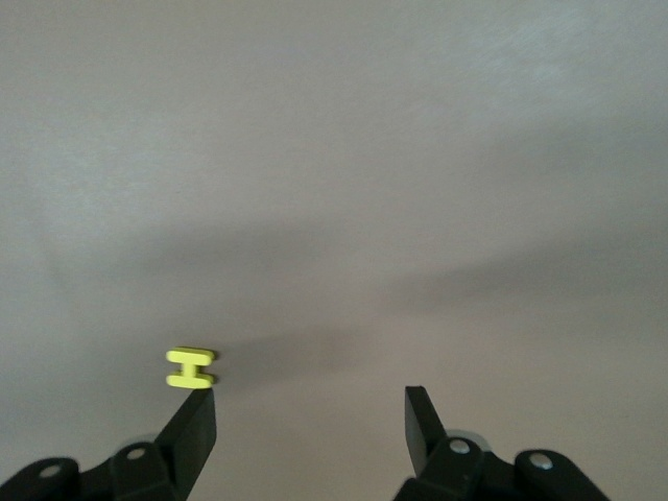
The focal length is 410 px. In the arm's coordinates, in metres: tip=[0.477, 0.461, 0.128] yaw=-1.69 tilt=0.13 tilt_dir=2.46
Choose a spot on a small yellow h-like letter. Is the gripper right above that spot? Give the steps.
Small yellow h-like letter: at (191, 359)
Going straight down, the gripper lands at: (331, 296)
Offset right in the picture ≈ -0.102 m
Offset up in the picture ≈ -0.045 m
Picture right, in the arm's axes = (cos(yaw), sin(yaw)) = (cos(-1.69), sin(-1.69)) = (-0.119, -0.993)
Picture up, in the arm's axes = (-sin(yaw), cos(yaw)) = (0.993, -0.119)
Move = offset right · picture right + offset up · picture up = -0.102 · (-0.119, -0.993) + (-0.045) · (0.993, -0.119) = (-0.033, 0.107) m
Goal = tip + move = (0.477, 0.461) + (-0.033, 0.107) = (0.444, 0.568) m
Distance to move = √((-0.033)² + 0.107²) = 0.112 m
Lined up (within 0.02 m)? 0.112 ≥ 0.02, so no
